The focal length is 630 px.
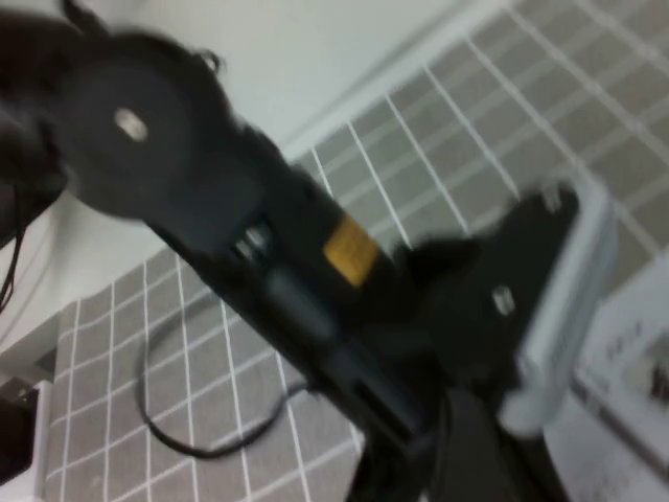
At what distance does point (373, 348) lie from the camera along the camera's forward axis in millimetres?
208

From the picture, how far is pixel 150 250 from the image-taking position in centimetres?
59.2

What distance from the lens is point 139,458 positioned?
17.81 inches

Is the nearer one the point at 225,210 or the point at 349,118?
the point at 225,210

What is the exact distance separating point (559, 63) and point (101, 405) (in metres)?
0.434

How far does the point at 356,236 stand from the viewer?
21.4cm

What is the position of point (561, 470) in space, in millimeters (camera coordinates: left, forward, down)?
(-105, 295, 95)

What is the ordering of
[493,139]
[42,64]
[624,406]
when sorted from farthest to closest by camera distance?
1. [493,139]
2. [624,406]
3. [42,64]

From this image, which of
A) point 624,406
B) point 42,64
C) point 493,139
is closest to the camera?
point 42,64

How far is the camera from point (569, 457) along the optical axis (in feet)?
0.975

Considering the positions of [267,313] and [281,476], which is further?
[281,476]

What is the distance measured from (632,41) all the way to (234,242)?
1.175ft

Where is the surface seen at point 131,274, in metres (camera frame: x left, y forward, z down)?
(0.188, 0.591, 0.009)

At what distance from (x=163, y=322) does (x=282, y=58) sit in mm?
274

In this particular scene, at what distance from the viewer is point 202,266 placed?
0.217 metres

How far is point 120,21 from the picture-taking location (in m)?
0.523

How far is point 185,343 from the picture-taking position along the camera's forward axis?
497 millimetres

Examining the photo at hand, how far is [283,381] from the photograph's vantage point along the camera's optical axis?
1.393ft

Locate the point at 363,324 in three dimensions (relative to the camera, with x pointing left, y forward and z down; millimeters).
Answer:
(-10, 209, 20)

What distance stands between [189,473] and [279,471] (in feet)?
0.235

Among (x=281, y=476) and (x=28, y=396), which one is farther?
(x=28, y=396)

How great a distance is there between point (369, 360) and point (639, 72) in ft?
1.051

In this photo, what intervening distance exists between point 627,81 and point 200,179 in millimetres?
336
